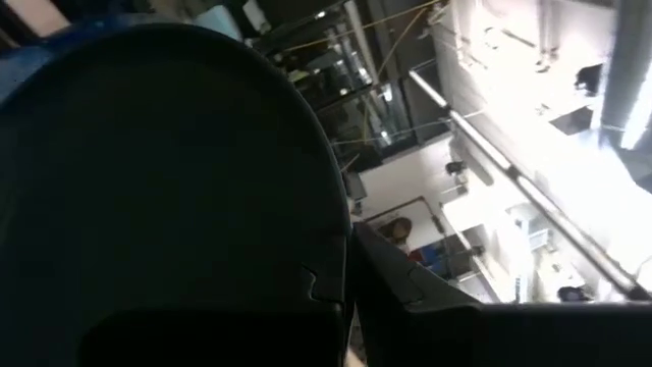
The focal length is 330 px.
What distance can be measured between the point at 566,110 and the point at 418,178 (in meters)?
2.07

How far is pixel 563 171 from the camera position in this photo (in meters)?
2.51

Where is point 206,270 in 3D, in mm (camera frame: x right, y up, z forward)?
(-49, -38, 139)

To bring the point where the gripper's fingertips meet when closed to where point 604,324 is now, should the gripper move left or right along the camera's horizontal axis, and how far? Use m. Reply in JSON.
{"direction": "right", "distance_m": 0.020}

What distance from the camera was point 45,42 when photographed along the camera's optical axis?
0.807 feet

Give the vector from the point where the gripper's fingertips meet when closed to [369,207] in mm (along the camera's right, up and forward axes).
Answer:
(564, -327, 4185)

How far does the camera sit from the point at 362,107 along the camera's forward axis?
462.6cm

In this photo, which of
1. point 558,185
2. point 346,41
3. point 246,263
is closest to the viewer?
point 246,263

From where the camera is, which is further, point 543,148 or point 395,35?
point 395,35

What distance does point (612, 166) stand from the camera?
213.2cm

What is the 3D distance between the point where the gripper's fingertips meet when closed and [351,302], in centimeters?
2.2

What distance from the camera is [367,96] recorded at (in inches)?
180.65

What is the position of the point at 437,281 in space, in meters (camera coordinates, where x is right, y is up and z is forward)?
(0.023, -0.021, 0.068)

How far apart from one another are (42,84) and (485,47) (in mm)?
4038

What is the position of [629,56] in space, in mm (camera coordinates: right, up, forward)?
(1527, 620, 1651)

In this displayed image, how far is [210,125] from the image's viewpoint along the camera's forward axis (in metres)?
0.14

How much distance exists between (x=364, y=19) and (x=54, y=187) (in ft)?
14.69

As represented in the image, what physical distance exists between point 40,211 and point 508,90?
3730mm

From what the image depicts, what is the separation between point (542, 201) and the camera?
8.541ft

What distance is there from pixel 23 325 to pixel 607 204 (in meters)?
2.88

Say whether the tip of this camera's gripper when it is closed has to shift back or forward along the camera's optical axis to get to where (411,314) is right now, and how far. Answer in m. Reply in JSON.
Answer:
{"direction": "back", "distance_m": 0.055}

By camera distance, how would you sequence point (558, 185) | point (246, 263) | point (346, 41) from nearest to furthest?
point (246, 263) < point (558, 185) < point (346, 41)

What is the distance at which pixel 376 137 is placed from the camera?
4.73 metres

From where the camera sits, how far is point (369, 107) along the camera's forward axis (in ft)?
15.26

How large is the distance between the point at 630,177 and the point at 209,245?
106.84 inches

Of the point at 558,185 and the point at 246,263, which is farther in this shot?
the point at 558,185

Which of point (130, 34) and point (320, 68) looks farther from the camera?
point (320, 68)
